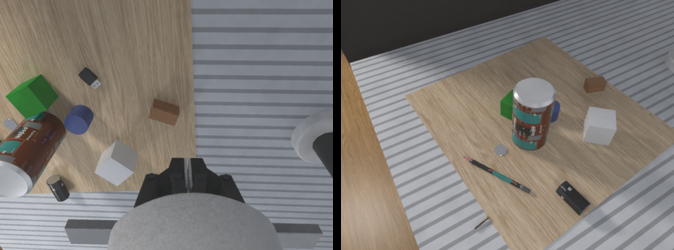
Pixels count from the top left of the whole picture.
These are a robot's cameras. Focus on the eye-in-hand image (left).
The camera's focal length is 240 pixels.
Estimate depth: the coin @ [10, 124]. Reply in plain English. I'd estimate 40.3 centimeters.
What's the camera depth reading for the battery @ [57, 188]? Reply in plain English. Depth: 45.9 centimeters.
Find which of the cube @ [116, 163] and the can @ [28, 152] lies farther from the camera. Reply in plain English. The cube is the farther one.
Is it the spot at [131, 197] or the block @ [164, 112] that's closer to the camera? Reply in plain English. Going with the block @ [164, 112].
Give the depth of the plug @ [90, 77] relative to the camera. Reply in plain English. I'd say 34.2 centimeters.
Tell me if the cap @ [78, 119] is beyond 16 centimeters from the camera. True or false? True.
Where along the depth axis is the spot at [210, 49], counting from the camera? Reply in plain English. That's 32.3 centimeters.
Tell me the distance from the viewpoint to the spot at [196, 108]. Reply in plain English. The depth is 37.5 centimeters.
